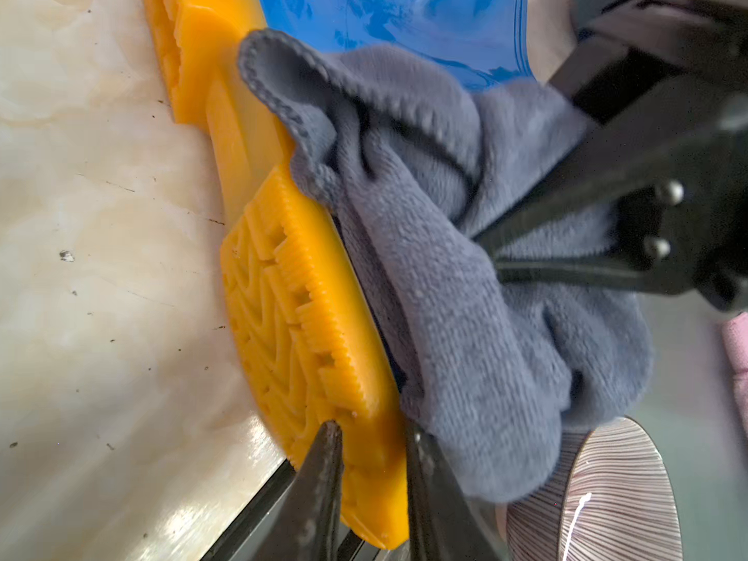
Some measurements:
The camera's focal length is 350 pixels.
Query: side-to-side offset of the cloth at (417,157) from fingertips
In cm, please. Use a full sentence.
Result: Lining my fingers up with the cloth at (417,157) takes a sideways move of 1.4 centimetres right.
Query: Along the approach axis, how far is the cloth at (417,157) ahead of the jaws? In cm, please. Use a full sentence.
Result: Projected onto the approach axis, the distance from the fingertips to the cloth at (417,157) comes to 3.2 centimetres.
